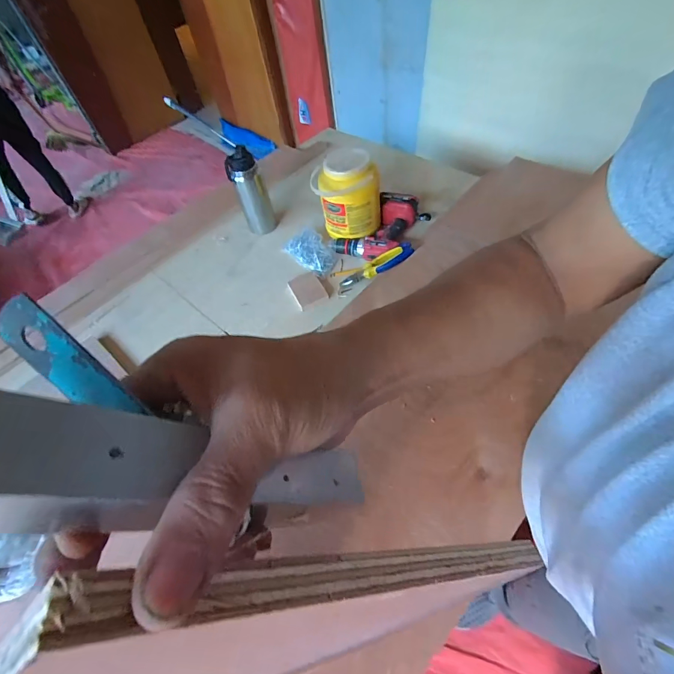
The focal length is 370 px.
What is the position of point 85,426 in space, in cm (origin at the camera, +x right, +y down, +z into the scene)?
(-8.4, 3.0, 12.4)

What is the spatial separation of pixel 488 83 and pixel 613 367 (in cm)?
147.9

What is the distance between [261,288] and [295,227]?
27.8cm

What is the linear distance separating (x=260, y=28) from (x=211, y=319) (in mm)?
2023

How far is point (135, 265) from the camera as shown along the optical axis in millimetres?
1149

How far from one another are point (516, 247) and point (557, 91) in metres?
1.384

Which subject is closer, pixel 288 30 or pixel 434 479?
pixel 434 479

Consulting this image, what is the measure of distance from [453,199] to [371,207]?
277mm

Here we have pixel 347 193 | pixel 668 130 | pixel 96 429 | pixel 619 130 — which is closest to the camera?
pixel 96 429

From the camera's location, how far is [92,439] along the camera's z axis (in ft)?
0.405

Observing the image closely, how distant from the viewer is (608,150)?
138.9 cm

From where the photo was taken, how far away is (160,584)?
110 mm

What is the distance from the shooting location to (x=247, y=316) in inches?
38.80

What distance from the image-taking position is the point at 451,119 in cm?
154.9

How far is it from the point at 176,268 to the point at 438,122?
4.146 ft

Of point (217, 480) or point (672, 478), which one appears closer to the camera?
point (217, 480)

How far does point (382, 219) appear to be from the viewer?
1105mm

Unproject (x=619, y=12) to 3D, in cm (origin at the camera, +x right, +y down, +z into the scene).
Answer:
(84.0, -96.5, 110.5)

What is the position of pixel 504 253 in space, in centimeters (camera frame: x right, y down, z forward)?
(14.5, -7.2, 32.1)

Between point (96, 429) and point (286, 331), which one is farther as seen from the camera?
point (286, 331)

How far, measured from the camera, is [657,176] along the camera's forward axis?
0.739 ft

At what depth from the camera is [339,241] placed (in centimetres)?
101.6

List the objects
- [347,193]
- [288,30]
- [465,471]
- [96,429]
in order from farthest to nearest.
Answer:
[288,30] > [347,193] > [465,471] > [96,429]
